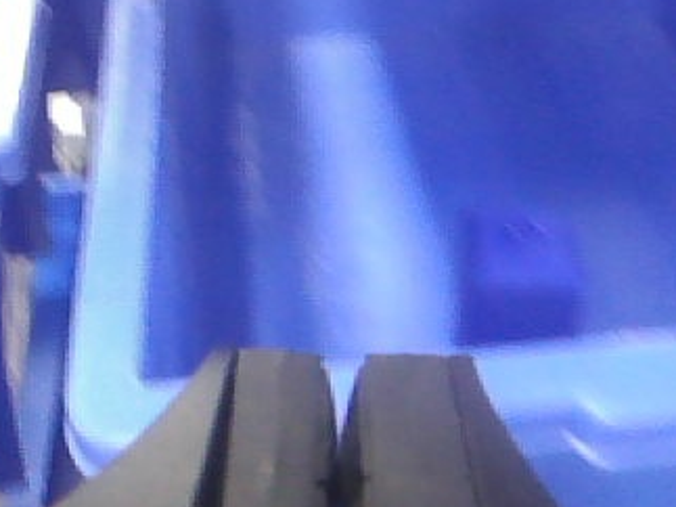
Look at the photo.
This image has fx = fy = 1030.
If I'm looking through this camera, how far away is point (239,126) in centimeters? Just the number. 61.5
Please estimate how far point (404,70) lies from point (262,252). I need it in centimeters. Just the number. 19.4
Not the pixel distance, the real one: how far is point (568,15) from point (587,380) in centimeters? Just the number. 49.7
What distance is point (568,15) from the camera at in centimeters? Just the number. 69.7
Say whether point (193,112) sits closer to the lens than point (672,482) does. Yes or no? no
What's the straight distance from point (672,482) over to point (239,126) in centimeters? Just the number. 39.6
